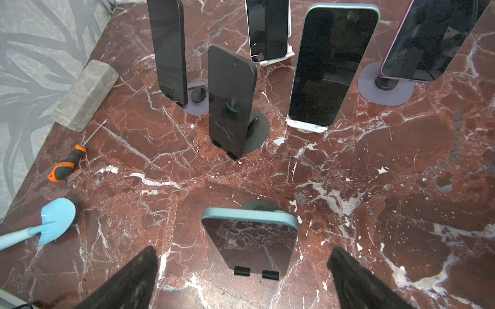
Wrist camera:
(1) Sliding the phone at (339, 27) straight sideways out of the frame, which way is the shorter trip, right or left?
A) left
B) right
Solution: B)
(2) Which side of the phone, right or left from the camera's view, is farther from the grey block at (83, 99) for a hand to reach in?
A) right
B) left
Solution: A)
(3) If I tell someone to run a cable straight from the camera to one object, which needs less cable, the phone or the grey block at (83, 99)?
A) the grey block
B) the phone
Solution: B)
(4) If a sensor reports each object's distance from the lens in meters, which reading would be lower, the grey block at (83, 99) or the phone?
A) the phone
B) the grey block
Solution: A)
